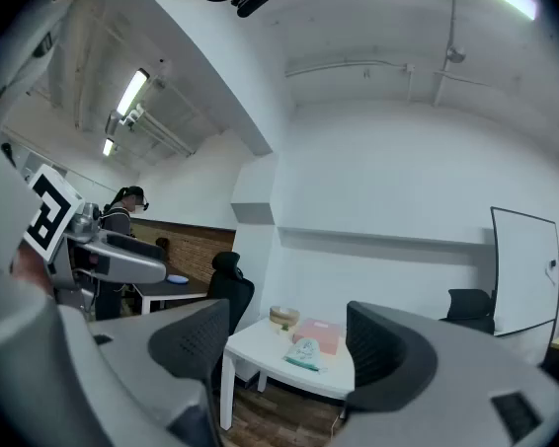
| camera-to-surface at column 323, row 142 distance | 133 centimetres |
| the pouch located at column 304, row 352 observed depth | 55 centimetres |
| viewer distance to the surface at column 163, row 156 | 318 centimetres |
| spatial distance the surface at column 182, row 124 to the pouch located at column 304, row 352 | 351 centimetres |
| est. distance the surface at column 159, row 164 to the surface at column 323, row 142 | 429 centimetres |
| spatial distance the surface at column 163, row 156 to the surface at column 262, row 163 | 362 centimetres |
